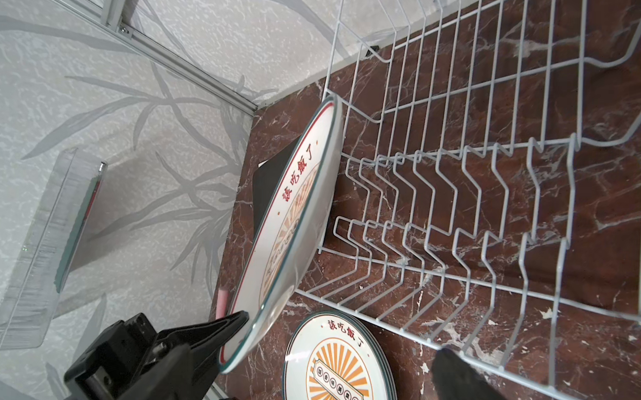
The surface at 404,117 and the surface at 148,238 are 672 mm apart.
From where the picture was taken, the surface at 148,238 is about 672 mm away.
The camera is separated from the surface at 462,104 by 380 mm.
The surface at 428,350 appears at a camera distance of 328 mm.
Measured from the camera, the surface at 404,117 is 441 mm away.
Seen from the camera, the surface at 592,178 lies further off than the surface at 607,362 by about 38 mm.
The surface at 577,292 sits 258 mm from the camera.
